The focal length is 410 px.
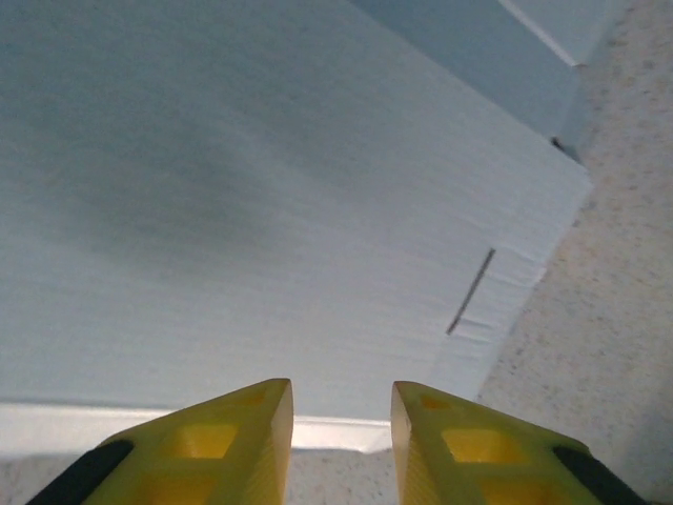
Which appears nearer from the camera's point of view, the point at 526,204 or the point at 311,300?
the point at 311,300

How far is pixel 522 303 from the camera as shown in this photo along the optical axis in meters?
0.20

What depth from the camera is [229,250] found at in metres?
0.12

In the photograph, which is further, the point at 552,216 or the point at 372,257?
the point at 552,216

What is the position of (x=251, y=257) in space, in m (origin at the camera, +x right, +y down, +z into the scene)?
(-0.024, 0.002, 0.119)

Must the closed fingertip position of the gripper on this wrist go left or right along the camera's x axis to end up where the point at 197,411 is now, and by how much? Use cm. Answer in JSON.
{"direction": "left", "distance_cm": 2.6}

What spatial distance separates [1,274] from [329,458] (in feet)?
0.50

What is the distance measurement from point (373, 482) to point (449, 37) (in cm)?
20.4

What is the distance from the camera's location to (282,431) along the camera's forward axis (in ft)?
0.27

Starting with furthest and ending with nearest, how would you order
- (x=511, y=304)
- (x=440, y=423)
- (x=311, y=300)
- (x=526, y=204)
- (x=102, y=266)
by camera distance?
(x=511, y=304) > (x=526, y=204) > (x=311, y=300) > (x=102, y=266) > (x=440, y=423)

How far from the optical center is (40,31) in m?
0.08

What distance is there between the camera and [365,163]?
0.402 feet

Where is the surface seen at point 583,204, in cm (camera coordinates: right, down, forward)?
(12.1, -2.3, 19.9)

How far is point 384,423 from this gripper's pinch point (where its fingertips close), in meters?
0.09

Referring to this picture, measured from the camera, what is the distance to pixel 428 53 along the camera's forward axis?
119 mm

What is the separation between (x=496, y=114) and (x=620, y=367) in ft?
0.75

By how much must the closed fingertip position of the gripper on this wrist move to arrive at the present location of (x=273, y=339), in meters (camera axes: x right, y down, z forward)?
(-0.022, -0.006, 0.040)

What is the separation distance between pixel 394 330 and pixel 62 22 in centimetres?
13.1

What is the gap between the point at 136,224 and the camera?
102 mm

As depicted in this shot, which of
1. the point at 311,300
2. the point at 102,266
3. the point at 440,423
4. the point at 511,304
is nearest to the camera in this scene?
the point at 440,423

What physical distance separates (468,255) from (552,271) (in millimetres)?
80

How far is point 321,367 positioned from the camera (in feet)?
0.48

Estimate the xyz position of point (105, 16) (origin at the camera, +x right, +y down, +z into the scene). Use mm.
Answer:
(-48, -49, 84)

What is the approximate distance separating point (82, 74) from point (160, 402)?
0.09 m

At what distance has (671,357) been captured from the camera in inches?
11.65

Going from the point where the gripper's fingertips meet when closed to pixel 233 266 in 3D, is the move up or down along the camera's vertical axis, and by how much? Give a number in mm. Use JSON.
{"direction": "up", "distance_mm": 30}

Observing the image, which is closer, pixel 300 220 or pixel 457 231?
pixel 300 220
